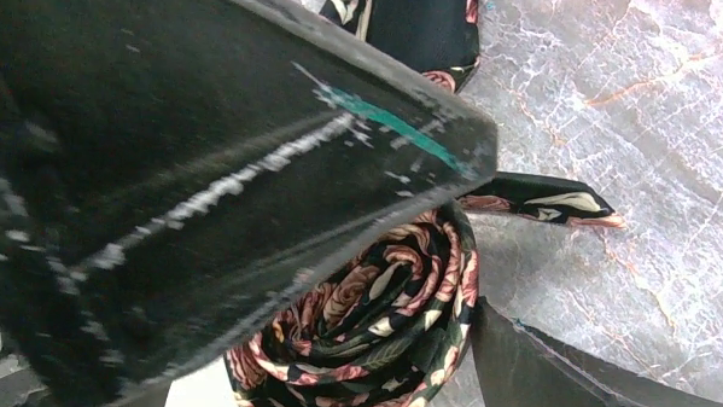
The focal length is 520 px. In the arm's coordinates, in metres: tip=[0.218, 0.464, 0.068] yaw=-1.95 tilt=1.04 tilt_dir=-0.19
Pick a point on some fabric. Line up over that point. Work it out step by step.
Fabric: pixel (350, 361)
Going straight down, the gripper lands at: (322, 314)
Gap right in the image ≈ 0.010 m
Gap up in the image ≈ -0.013 m
Image right, in the arm's axes = (cos(yaw), sin(yaw)) = (cos(-1.95), sin(-1.95)) = (-0.370, -0.929)
Image up, in the arm's axes = (-sin(yaw), cos(yaw)) = (0.929, -0.370)
Move = gap right × image right + gap up × image up = 0.010 × (-0.370, -0.929) + (-0.013) × (0.929, -0.370) = (-0.016, -0.004) m
Goal = tip + move = (0.218, 0.464) + (-0.016, -0.004) = (0.202, 0.460) m
Distance to move = √((-0.016)² + (-0.004)²) = 0.016 m
Lined up before the move (within 0.02 m)? 0.016 < 0.02, so yes
